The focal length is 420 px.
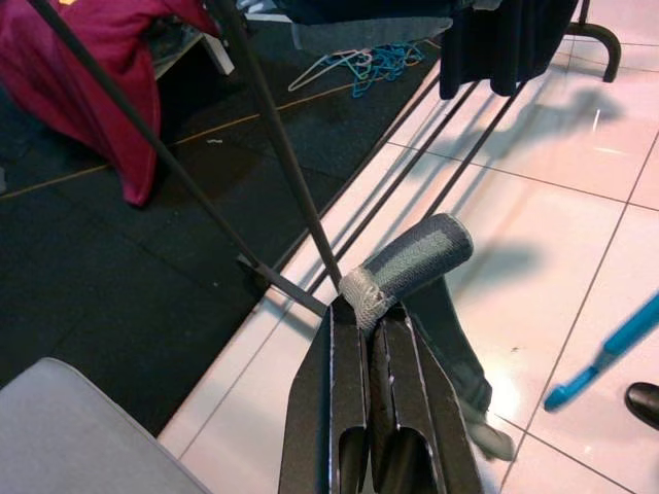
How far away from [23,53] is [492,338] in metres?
1.540

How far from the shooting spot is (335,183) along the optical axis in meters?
1.132

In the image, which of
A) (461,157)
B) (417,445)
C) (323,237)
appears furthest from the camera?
(461,157)

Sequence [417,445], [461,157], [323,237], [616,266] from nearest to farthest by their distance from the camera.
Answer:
[417,445] → [323,237] → [616,266] → [461,157]

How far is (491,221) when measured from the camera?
0.970m

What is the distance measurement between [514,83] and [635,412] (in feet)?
2.203

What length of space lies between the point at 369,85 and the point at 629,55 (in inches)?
29.06

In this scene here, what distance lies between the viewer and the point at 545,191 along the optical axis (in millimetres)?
978

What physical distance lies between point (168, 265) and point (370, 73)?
873mm

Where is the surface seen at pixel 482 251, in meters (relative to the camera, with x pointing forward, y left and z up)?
(0.932, -0.340, -0.012)

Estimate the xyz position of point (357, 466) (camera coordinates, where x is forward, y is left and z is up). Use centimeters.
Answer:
(6.4, -0.4, -3.5)

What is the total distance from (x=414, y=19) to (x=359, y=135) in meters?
0.714

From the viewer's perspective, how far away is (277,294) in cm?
101.4

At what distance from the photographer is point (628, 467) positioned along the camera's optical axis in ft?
2.190

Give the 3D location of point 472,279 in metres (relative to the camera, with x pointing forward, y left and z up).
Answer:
(0.903, -0.307, -0.072)

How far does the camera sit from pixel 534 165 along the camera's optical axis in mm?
1027

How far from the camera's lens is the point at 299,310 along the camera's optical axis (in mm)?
975

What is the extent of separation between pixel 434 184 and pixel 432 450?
1.052 m

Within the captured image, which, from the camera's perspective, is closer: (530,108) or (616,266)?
(616,266)

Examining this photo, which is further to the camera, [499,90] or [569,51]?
[569,51]

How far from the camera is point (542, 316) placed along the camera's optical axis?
2.707ft

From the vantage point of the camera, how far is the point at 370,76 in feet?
4.411

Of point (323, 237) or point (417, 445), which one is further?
point (323, 237)
